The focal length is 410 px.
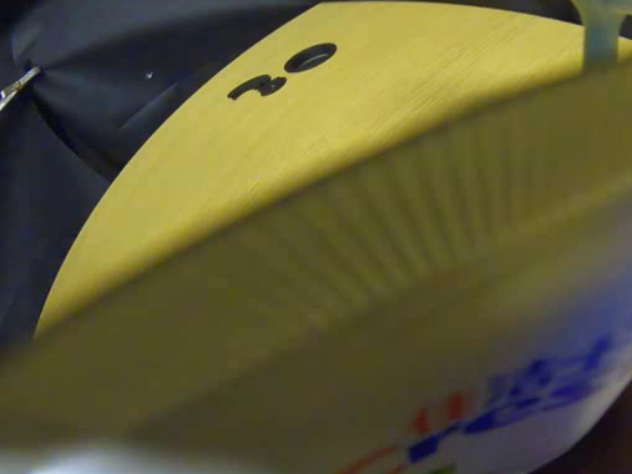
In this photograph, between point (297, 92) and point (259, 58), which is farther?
point (259, 58)

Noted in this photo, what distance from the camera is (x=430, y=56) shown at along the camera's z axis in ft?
1.004

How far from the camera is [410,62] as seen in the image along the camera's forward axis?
1.019 ft

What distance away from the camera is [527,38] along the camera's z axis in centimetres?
27.7

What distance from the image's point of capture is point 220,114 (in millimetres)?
399

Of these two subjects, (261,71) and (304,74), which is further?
(261,71)

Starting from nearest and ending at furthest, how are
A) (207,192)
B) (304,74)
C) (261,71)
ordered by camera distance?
(207,192)
(304,74)
(261,71)

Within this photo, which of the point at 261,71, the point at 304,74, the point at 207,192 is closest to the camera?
the point at 207,192

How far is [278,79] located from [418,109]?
18.1cm

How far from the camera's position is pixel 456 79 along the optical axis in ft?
0.903

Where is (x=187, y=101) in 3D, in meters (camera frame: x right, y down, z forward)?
(-0.178, -0.191, 0.463)

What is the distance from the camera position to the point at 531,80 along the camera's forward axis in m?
0.246

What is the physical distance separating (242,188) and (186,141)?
0.495ft

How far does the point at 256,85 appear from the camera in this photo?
0.399 m

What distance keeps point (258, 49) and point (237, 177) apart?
26.2 cm

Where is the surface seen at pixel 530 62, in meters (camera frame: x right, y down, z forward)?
(0.146, -0.165, 0.257)

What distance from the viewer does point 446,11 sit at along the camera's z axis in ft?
1.138

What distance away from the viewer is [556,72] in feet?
0.792

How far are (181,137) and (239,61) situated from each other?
13.8cm

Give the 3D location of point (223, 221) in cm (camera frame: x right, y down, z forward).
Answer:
(-7.1, -1.5, 29.7)

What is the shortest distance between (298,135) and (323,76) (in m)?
0.088

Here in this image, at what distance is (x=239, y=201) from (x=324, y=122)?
91 millimetres

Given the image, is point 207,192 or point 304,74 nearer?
point 207,192
